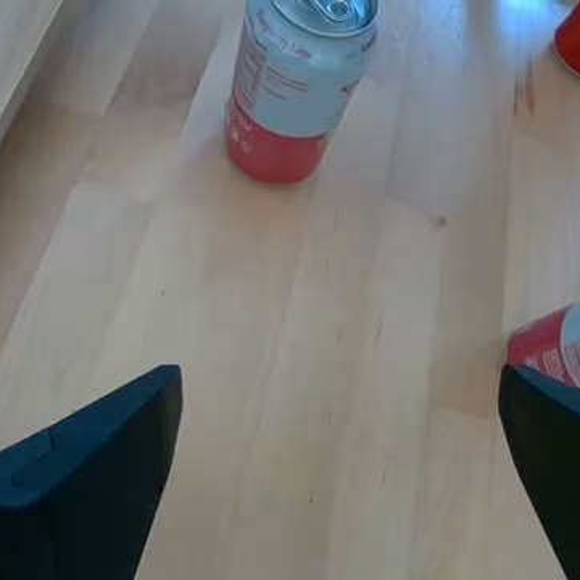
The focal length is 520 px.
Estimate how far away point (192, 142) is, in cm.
33.4
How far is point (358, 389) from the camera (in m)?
0.304
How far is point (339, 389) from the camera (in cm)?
30.2
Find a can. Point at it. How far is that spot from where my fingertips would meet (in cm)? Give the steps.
Where the fingertips would meet: at (334, 386), depth ≈ 11.0 cm
Can: at (308, 37), depth ≈ 24.0 cm
Ahead = object depth - fingertip depth = 24.0 - 11.0 = 13.0 cm
Right of the fingertips ≈ 0.0 cm
Down from the fingertips ≈ -13.8 cm
Distance = √(ahead² + right² + down²) = √(13.0² + 0.0² + (-13.8)²) = 19.0 cm
